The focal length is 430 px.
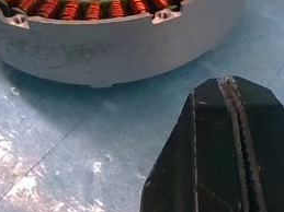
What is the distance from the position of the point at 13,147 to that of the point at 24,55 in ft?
0.087

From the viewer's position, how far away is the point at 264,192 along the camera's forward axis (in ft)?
0.209

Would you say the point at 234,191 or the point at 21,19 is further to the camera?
the point at 21,19

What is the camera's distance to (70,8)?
0.398 feet

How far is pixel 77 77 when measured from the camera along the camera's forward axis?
0.417 feet

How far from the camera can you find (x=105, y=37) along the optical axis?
11.4 centimetres

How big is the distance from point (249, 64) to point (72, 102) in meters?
0.058

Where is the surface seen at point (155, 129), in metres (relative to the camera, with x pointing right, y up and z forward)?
(0.004, -0.007, 0.129)

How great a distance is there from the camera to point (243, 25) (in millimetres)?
148

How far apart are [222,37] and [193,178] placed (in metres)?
0.078

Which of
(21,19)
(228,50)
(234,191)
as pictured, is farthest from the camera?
(228,50)

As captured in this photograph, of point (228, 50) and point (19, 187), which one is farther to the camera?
point (228, 50)

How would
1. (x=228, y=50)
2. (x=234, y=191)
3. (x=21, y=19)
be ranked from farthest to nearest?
(x=228, y=50)
(x=21, y=19)
(x=234, y=191)

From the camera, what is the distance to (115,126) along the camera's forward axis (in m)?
0.131

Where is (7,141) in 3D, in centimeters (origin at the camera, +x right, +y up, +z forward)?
(-3.8, -1.0, 13.0)

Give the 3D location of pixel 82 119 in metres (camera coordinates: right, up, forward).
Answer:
(-0.017, -0.004, 0.133)

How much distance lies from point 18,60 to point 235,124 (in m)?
0.076

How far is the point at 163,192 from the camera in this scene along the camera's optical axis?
0.068 metres

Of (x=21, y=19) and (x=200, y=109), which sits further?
(x=21, y=19)

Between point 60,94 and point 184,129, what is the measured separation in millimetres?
69

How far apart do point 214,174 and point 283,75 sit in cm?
8.2

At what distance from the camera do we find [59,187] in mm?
123

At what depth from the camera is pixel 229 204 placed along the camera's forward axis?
6.2cm
